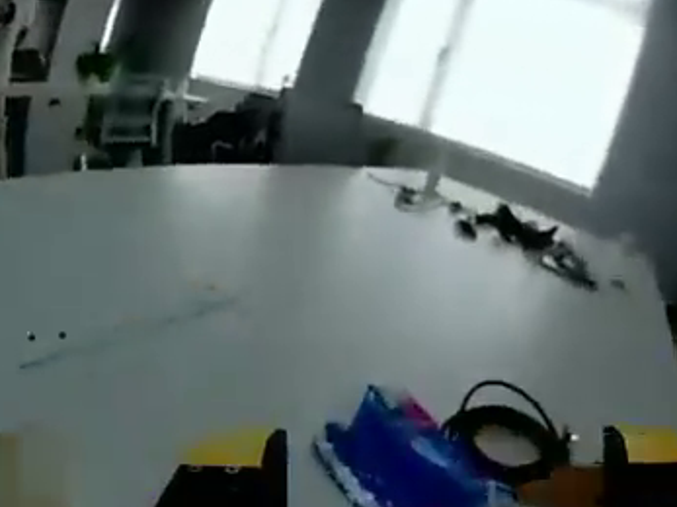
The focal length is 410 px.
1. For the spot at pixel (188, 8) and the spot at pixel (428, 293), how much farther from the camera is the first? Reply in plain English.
The depth gap between the spot at pixel (428, 293) and the farther spot at pixel (188, 8) is 10.9 feet.
